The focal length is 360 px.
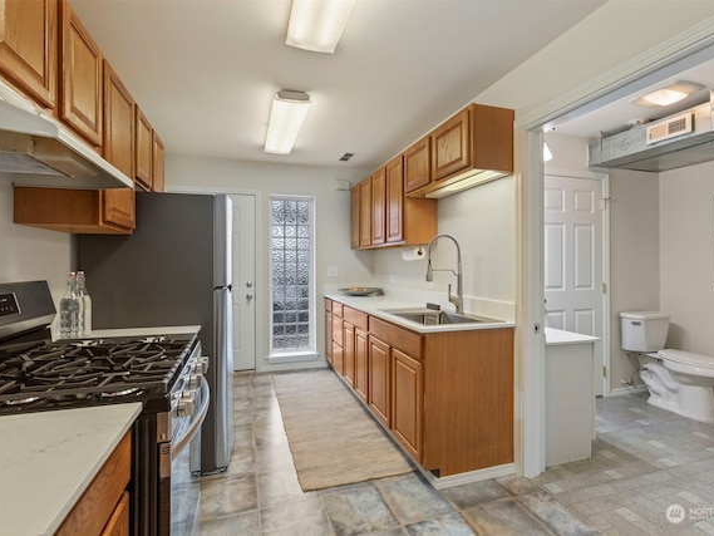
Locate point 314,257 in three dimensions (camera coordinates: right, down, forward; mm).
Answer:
(-533, -126, 4552)

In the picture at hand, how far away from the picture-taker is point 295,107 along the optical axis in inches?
105

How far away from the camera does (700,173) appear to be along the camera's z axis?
3.35m

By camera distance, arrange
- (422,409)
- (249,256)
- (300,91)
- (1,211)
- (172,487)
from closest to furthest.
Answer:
(172,487) → (1,211) → (422,409) → (300,91) → (249,256)

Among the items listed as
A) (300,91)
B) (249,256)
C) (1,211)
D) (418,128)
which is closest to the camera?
(1,211)

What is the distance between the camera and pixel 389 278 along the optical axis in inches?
169

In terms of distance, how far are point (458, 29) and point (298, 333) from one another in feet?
12.0

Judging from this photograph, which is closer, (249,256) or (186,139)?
(186,139)

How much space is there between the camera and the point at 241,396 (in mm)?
3524

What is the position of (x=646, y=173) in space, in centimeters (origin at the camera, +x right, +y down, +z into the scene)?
(288, -93, 361)

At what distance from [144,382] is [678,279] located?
4469mm

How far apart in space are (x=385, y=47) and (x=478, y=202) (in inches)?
46.5

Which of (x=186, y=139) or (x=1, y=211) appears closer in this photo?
(x=1, y=211)

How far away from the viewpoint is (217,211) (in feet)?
7.38

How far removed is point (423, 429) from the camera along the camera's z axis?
6.74ft

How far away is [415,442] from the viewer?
6.99ft

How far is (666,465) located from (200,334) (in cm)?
300

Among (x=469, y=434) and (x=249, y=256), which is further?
(x=249, y=256)

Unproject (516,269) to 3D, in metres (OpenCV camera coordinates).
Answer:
(0.95, 0.01, 2.17)

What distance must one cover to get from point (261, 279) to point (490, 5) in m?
3.44

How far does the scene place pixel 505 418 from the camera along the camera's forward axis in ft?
7.15

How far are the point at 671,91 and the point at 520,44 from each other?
143 centimetres

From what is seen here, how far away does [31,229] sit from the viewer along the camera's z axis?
173cm
